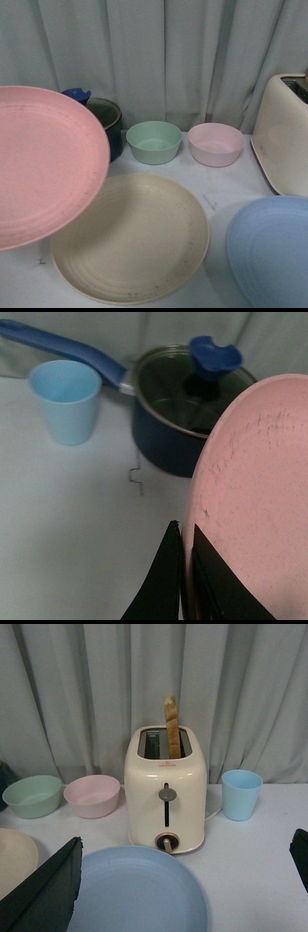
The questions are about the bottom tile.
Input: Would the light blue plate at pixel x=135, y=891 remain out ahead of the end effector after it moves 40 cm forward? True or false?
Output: false
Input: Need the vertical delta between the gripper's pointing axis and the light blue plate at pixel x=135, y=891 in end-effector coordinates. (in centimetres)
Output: down by 25.3
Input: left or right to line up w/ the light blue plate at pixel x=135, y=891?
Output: left
